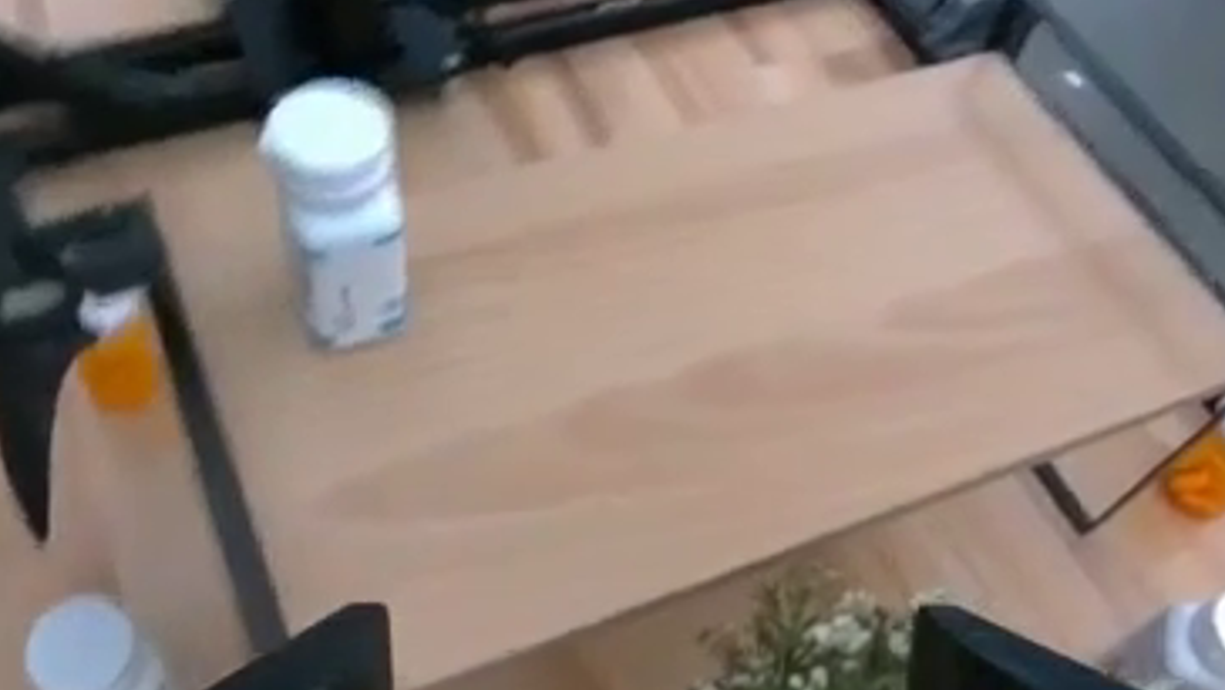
| depth reading for the white bottle at (324, 132) | 34 cm |
| physical length of the white bottle at (324, 132) | 9 cm |
| the white bottle at (324, 132) grasp width | 4 cm |
